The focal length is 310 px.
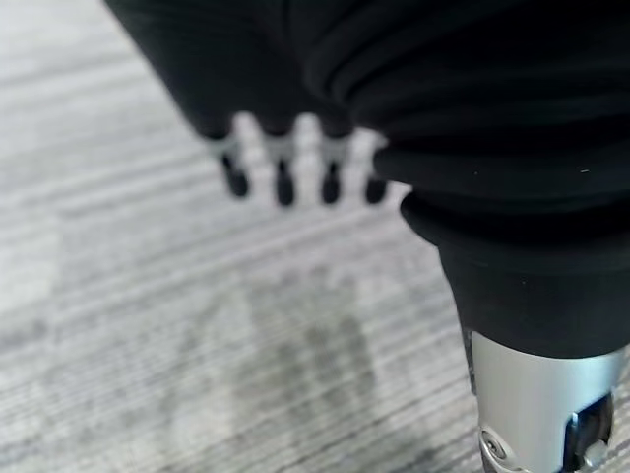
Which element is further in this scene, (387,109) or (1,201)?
(1,201)

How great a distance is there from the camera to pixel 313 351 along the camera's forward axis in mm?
208

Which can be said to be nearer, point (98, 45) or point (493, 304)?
point (493, 304)

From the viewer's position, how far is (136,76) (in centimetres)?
43.0

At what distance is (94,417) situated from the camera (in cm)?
18.6

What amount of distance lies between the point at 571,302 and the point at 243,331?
190mm

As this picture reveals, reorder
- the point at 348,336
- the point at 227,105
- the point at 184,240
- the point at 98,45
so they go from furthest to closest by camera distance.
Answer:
1. the point at 98,45
2. the point at 184,240
3. the point at 348,336
4. the point at 227,105

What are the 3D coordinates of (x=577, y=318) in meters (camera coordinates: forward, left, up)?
(0.068, -0.057, -0.014)

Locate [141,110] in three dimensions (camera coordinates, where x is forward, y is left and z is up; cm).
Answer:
(38.0, 22.2, 17.6)

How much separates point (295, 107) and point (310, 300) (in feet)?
0.49

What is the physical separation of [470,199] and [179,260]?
0.778 ft

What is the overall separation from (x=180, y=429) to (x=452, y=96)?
0.21 meters

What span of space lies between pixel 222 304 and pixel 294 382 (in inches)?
3.09

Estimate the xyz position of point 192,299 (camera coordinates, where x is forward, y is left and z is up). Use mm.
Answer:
(231, 97, -34)

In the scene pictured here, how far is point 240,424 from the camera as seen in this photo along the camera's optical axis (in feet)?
0.60

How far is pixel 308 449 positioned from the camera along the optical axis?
0.18m

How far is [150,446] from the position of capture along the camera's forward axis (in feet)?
0.58

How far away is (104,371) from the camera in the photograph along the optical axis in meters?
0.20

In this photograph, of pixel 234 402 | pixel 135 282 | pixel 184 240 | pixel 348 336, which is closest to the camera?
pixel 234 402

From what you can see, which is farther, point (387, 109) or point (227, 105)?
point (227, 105)

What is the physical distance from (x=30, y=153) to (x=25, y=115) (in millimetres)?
83

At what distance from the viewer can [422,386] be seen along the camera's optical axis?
0.20 metres

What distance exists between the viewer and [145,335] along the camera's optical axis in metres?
0.21
